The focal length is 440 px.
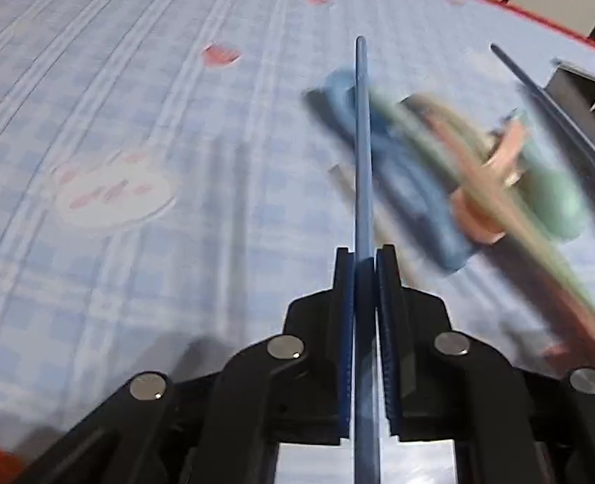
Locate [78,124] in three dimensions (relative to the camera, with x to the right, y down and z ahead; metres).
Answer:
(-0.125, -0.059, 0.218)

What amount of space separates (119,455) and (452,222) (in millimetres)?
197

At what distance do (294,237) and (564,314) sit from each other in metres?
0.155

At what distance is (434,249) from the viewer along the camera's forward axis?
0.742ft

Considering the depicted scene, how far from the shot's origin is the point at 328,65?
0.309 metres

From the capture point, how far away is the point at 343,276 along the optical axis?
111 mm

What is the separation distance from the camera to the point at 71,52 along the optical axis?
25.1cm

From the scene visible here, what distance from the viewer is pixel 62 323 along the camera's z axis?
0.521ft

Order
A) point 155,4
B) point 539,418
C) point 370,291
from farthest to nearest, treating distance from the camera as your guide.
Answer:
point 155,4 → point 370,291 → point 539,418

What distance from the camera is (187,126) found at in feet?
0.781

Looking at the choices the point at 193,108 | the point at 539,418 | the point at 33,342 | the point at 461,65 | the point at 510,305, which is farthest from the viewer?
the point at 461,65

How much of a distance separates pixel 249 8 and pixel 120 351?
0.993ft

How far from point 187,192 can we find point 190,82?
92mm

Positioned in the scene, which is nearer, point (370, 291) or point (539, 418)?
point (539, 418)

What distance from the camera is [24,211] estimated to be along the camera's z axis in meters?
0.180

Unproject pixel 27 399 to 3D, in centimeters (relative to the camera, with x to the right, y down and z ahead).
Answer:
(-10.4, 6.4, 13.7)

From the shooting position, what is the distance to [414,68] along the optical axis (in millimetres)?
341

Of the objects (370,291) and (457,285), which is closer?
(370,291)

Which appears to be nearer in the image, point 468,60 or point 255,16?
point 255,16

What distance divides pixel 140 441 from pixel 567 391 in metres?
0.072

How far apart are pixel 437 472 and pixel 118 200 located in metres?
0.185

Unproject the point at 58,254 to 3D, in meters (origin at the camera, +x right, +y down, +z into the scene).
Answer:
(-0.106, 0.010, 0.175)

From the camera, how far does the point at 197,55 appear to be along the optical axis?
280 millimetres
